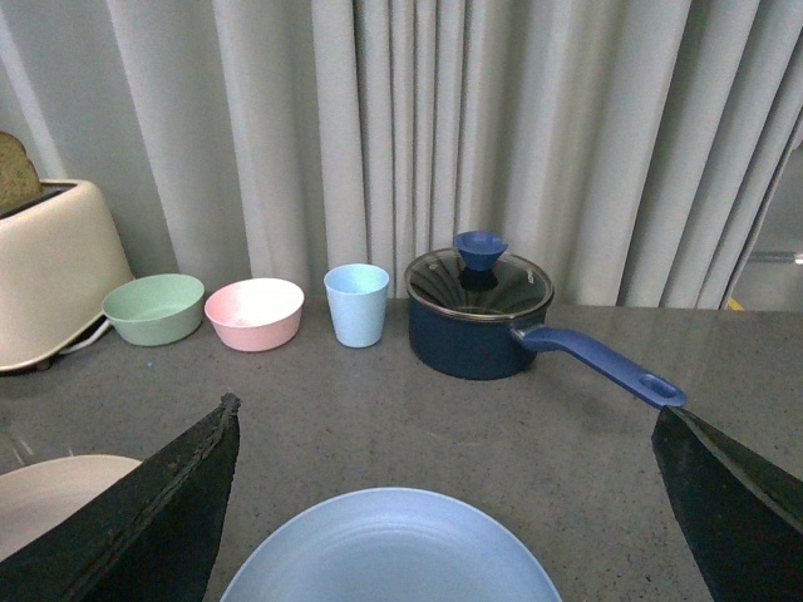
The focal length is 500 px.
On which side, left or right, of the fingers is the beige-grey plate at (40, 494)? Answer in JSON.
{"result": "left"}
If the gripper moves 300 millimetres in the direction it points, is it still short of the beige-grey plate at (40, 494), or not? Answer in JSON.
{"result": false}
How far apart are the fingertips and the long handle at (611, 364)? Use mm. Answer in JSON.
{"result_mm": 356}
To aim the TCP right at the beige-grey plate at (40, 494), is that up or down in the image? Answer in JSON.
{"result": "down"}
